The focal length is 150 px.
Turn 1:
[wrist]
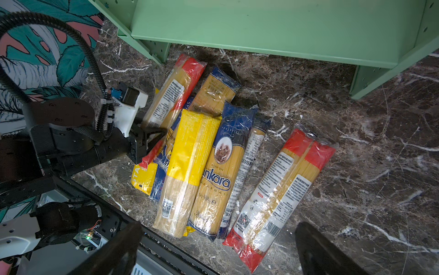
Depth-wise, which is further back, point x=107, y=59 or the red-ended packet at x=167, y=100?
point x=107, y=59
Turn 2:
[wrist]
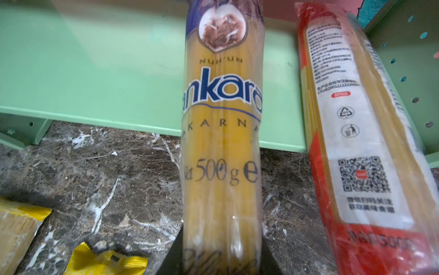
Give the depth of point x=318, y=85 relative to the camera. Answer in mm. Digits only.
146
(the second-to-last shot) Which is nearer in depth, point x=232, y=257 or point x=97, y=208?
point x=232, y=257
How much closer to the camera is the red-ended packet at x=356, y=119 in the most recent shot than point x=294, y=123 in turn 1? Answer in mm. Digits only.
227
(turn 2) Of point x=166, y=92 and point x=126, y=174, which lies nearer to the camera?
point x=166, y=92
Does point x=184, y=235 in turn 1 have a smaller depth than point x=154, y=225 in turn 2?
no
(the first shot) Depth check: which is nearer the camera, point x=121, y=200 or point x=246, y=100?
point x=246, y=100
